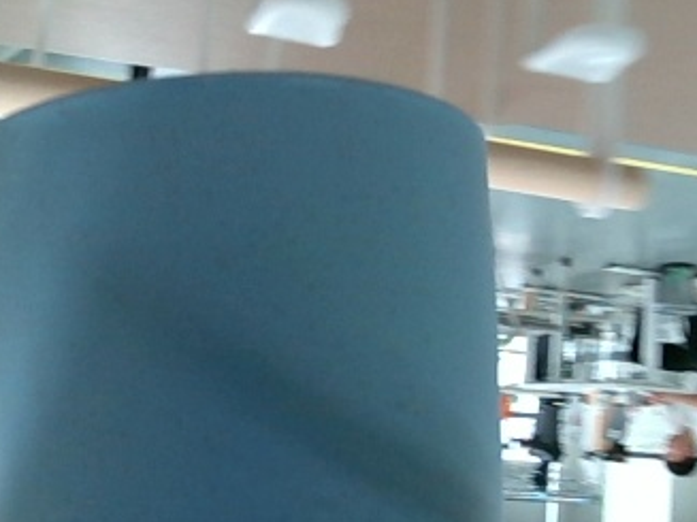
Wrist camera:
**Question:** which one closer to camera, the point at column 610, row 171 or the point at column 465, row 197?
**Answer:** The point at column 465, row 197 sits closer.

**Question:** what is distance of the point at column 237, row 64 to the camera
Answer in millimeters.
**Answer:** Maybe 592 mm.

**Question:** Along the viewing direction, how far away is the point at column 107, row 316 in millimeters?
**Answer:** The point at column 107, row 316 sits about 89 mm away.

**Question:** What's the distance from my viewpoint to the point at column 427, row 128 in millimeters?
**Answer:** Roughly 100 mm from the viewpoint.

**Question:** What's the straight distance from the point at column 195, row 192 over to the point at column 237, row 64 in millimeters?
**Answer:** Around 525 mm.

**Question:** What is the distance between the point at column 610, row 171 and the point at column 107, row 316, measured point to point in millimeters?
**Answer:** Straight line: 191 mm.

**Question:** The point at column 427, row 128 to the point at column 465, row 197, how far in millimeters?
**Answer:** I get 11 mm.

